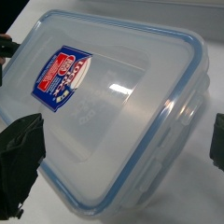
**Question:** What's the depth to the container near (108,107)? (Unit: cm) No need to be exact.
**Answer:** That's 12cm.

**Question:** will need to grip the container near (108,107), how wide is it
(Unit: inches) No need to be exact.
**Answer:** I'd estimate 5in.

